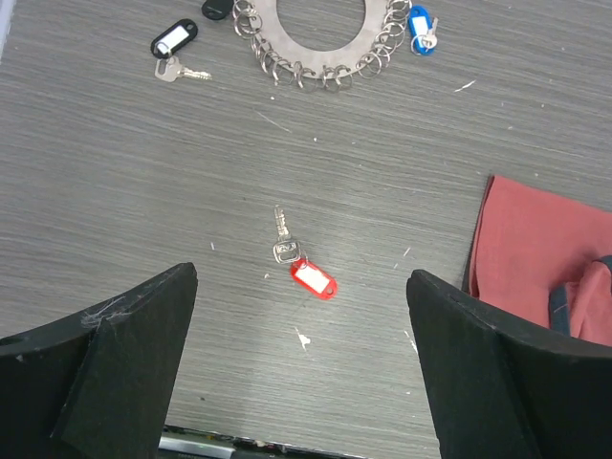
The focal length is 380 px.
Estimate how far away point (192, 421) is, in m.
0.339
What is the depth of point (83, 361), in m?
0.074
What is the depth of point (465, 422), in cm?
9.6
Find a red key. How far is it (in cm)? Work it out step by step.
Location: (304, 272)
Opposite edges: (292, 263), (334, 295)
Size in the image = √((334 - 292)² + (295 - 263)²) = 53 px
Actual size ≈ 4.9 cm
Depth = focal length · actual size / size in the image = 380 · 4.9 / 53 = 35.1 cm
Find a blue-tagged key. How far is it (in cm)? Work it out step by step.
Location: (422, 28)
Opposite edges: (410, 30), (435, 30)
Size in the image = 435 - 410 = 25 px
Actual size ≈ 2.5 cm
Depth = focal length · actual size / size in the image = 380 · 2.5 / 25 = 38.0 cm
